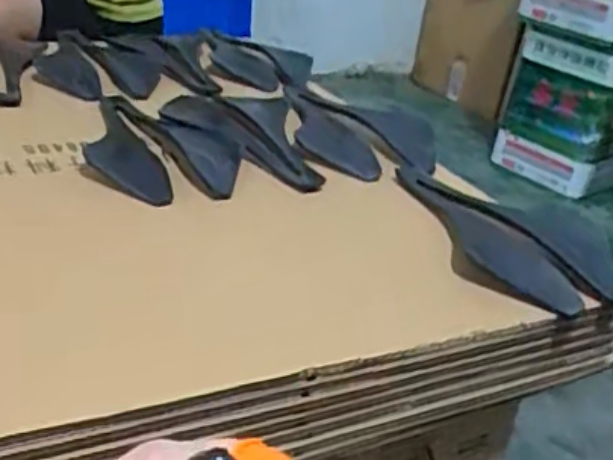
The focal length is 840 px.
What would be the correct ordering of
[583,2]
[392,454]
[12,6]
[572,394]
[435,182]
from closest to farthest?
[392,454]
[435,182]
[12,6]
[572,394]
[583,2]

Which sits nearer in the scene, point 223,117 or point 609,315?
point 609,315

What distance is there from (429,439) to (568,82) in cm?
125.6

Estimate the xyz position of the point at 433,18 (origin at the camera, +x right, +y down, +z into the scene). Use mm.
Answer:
(362, -604, 2421)

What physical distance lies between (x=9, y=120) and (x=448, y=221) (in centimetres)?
42.5

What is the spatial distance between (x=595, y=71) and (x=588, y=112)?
4.48 inches

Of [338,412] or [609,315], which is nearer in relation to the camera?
[338,412]

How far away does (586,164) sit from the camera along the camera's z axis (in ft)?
5.788

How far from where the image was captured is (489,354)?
0.620 meters

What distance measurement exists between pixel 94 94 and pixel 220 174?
0.193 metres

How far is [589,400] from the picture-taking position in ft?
4.218

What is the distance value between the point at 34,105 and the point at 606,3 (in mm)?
1195

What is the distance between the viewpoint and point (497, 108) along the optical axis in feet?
7.010

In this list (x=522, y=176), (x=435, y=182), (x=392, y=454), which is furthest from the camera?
(x=522, y=176)

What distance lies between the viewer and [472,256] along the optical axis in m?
0.689

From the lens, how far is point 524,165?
1.851 metres

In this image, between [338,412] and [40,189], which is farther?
[40,189]

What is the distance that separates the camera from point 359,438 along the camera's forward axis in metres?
0.587

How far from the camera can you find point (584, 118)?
5.726 feet

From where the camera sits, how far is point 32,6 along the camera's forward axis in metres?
1.083

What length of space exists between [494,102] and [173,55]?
1.331 m

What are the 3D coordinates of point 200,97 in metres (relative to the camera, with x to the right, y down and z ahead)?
(-0.118, -0.148, 0.930)

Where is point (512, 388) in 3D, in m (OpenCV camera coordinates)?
(0.156, 0.120, 0.653)
